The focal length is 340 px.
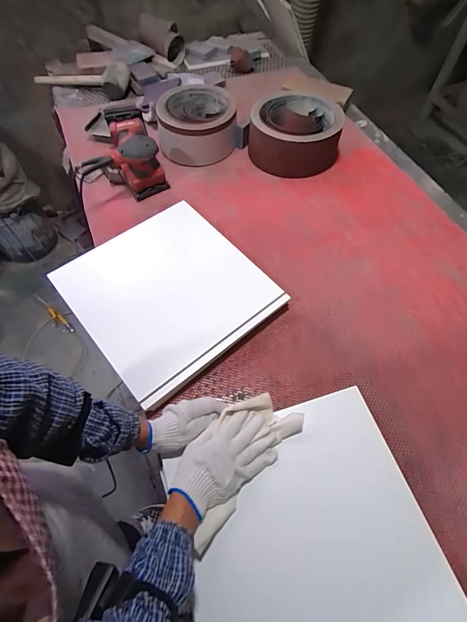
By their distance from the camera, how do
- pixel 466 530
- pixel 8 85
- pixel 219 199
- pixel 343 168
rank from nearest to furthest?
pixel 466 530
pixel 219 199
pixel 343 168
pixel 8 85

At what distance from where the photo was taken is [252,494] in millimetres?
587

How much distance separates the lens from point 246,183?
3.018 feet

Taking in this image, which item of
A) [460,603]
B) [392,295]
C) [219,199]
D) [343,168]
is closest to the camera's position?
[460,603]

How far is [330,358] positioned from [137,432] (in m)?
0.39

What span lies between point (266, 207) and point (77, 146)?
0.62 m

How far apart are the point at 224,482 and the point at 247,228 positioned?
0.58m

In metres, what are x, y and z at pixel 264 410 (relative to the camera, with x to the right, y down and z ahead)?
(0.055, 0.175, 0.601)

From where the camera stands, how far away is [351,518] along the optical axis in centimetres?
54.3

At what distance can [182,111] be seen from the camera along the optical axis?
96.6 cm

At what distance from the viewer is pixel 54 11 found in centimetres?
125.9

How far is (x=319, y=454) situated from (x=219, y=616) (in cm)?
27.1

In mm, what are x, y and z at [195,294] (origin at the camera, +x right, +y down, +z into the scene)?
(-82, -36, 746)

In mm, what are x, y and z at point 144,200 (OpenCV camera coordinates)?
(-237, -297, 919)

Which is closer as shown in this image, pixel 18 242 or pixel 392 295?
pixel 392 295

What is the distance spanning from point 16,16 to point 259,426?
65.60 inches

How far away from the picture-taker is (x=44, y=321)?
5.006 feet

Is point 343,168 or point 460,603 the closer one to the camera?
point 460,603

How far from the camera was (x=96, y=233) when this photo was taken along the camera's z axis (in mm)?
889

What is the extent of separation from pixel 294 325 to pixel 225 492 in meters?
0.36

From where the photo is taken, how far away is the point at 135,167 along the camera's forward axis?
845mm

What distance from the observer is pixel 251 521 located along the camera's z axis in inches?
22.29

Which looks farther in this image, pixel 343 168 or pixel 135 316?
pixel 343 168
